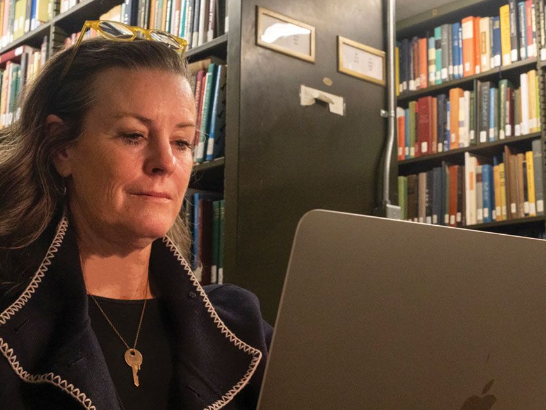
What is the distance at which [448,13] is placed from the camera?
3.90 meters

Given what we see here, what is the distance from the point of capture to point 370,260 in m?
0.46

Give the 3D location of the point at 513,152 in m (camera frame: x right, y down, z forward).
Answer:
(1.12, -0.25, 3.65)

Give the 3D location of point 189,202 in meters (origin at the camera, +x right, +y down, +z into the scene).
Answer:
(-0.24, -0.01, 2.34)

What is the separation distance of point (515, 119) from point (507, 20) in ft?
1.55

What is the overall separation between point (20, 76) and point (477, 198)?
2.03 metres

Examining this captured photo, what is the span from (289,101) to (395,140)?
0.43 meters

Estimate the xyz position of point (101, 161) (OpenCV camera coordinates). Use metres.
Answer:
(-0.27, -0.07, 1.28)

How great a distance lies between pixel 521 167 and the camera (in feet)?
11.3

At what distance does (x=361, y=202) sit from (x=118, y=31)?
1128 millimetres

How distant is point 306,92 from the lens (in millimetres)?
2319

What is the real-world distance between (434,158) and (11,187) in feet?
9.24

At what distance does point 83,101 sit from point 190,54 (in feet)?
3.80

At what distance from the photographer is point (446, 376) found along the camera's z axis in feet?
1.68

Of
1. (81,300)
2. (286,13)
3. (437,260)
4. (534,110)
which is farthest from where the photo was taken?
(534,110)

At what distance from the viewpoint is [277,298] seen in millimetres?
2272

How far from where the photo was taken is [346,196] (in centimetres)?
241

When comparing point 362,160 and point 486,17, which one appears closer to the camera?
point 362,160

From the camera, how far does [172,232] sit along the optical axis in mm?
1541

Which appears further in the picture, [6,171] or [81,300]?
[6,171]

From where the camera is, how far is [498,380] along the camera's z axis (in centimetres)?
55

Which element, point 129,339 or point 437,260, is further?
point 129,339

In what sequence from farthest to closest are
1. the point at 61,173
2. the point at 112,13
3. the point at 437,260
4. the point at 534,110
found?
the point at 534,110 > the point at 112,13 > the point at 61,173 > the point at 437,260
